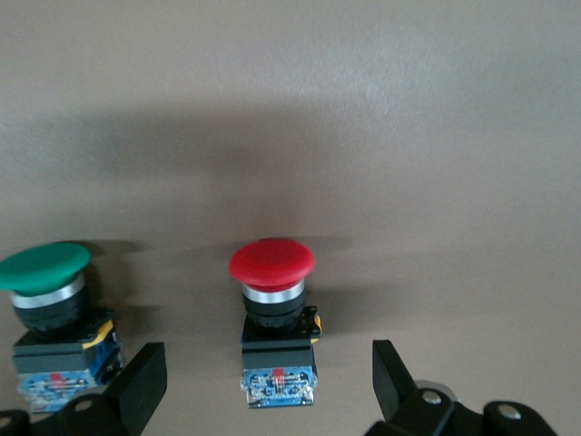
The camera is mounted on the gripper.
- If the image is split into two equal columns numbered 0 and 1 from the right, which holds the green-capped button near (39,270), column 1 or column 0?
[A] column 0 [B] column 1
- B
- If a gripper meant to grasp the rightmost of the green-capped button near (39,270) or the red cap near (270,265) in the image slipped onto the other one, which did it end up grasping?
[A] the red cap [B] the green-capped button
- B
